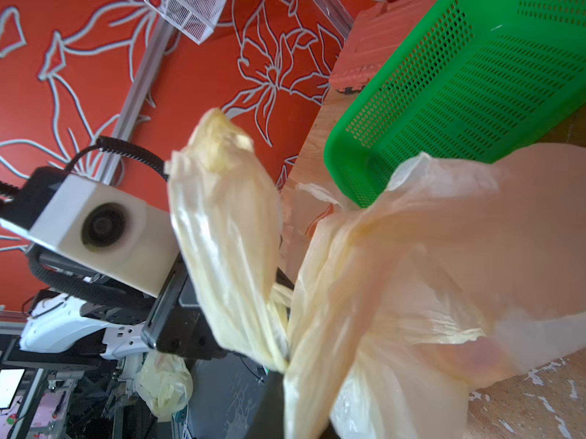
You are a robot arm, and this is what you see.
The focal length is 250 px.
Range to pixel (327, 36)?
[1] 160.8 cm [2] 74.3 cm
2
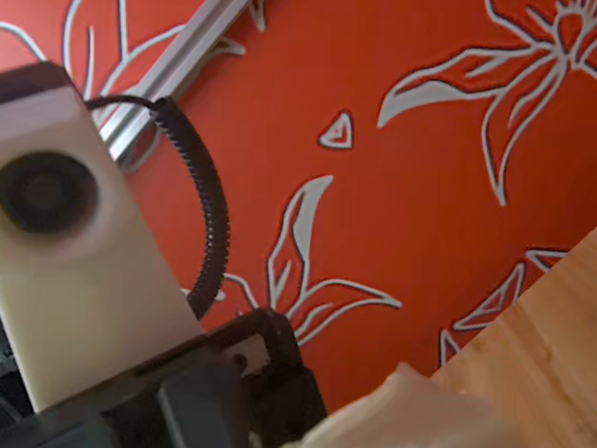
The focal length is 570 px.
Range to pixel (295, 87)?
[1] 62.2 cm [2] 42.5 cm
1
